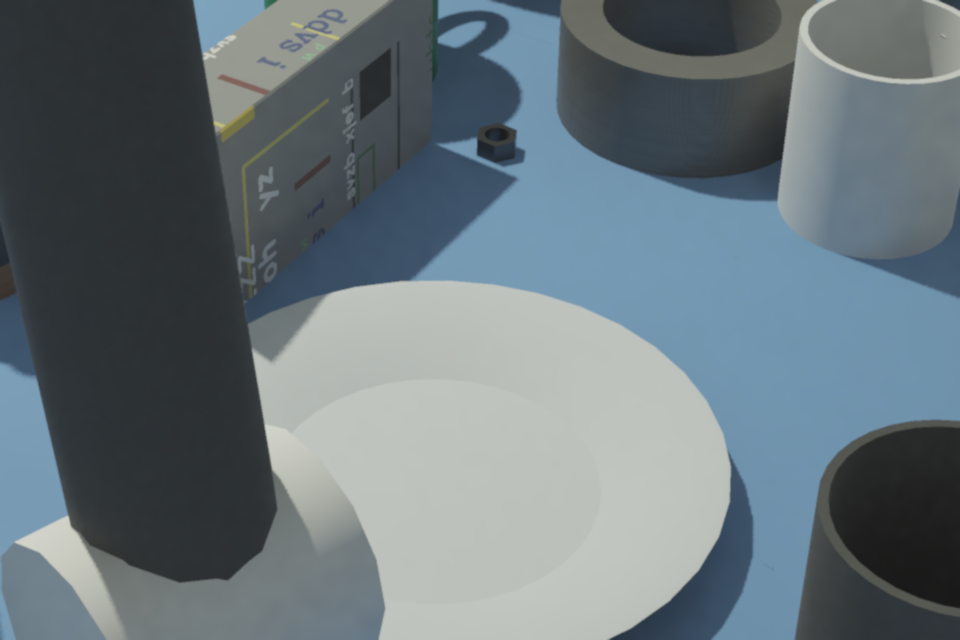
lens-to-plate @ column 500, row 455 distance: 73.0 cm.
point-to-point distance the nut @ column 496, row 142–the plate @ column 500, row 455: 19.3 cm.
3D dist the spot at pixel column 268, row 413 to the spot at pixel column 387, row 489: 5.5 cm.
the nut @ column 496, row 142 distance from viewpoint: 87.9 cm.
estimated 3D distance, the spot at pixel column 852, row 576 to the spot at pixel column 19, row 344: 35.8 cm.
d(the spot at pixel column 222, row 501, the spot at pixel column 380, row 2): 35.6 cm.
